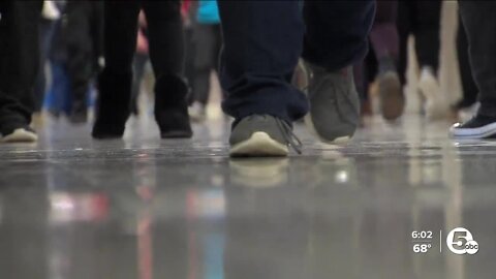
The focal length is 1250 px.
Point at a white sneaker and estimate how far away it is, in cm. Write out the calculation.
Position in the image: (432, 95)
Endpoints: (424, 67), (438, 118)
Span in the image = sqrt((438 - 424)**2 + (118 - 67)**2) = 53 px
Physical span ~ 19.3 cm
Depth = focal length * physical span / span in the image = 1250 * 19.3 / 53 = 455.2 cm
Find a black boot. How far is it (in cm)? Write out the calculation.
Position in the image: (112, 104)
Endpoints: (106, 137), (118, 73)
Span in the image = sqrt((118 - 106)**2 + (137 - 73)**2) = 65 px
Physical span ~ 17.4 cm
Depth = focal length * physical span / span in the image = 1250 * 17.4 / 65 = 334.6 cm
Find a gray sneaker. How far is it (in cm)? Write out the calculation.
Position in the image: (331, 102)
Endpoints: (318, 66), (343, 143)
Span in the image = sqrt((343 - 318)**2 + (143 - 66)**2) = 81 px
Physical span ~ 17.6 cm
Depth = focal length * physical span / span in the image = 1250 * 17.6 / 81 = 271.6 cm
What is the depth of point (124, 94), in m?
3.34
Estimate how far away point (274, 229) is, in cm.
197.2
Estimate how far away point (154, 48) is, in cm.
327.3
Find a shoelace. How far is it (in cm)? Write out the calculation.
Position in the image: (289, 135)
Endpoints: (277, 118), (301, 153)
Span in the image = sqrt((301 - 277)**2 + (153 - 118)**2) = 42 px
Physical span ~ 8.2 cm
Depth = focal length * physical span / span in the image = 1250 * 8.2 / 42 = 244.0 cm
